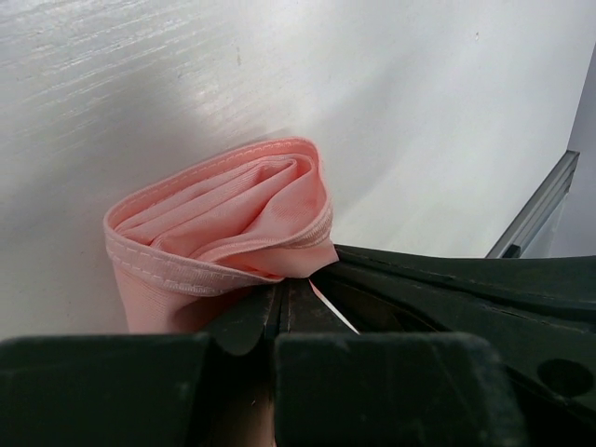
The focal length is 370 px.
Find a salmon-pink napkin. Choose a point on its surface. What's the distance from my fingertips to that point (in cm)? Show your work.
Where the fingertips would meet: at (286, 268), depth ~ 14.9 cm
Salmon-pink napkin: at (238, 221), depth ~ 11.1 cm
Ahead = object depth - fingertip depth = 11.1 - 14.9 = -3.8 cm
Right of the fingertips ~ -1.3 cm
Down from the fingertips ~ -1.9 cm
Total distance = sqrt(ahead**2 + right**2 + down**2) = sqrt((-3.8)**2 + (-1.3)**2 + (-1.9)**2) = 4.4 cm
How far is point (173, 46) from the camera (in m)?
0.10
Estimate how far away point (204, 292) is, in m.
0.10
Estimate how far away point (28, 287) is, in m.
0.09
